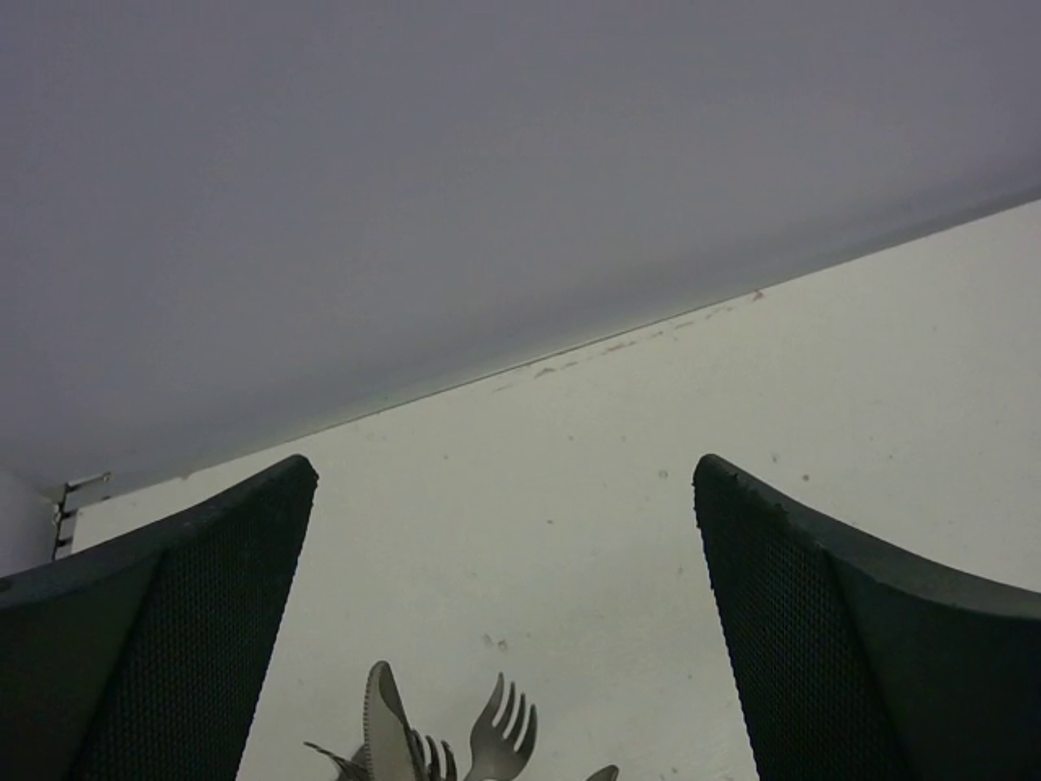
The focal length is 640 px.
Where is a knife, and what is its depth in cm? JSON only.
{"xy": [381, 741], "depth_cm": 22.4}
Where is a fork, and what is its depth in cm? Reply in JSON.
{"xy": [500, 757], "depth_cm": 25.7}
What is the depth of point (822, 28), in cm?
50.2
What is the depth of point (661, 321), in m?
0.62
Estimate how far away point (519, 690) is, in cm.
39.6
